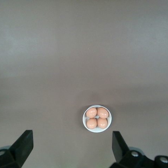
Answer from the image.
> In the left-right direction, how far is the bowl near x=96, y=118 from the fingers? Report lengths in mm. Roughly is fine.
Right 74 mm.
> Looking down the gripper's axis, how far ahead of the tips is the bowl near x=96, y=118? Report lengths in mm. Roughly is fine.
394 mm.
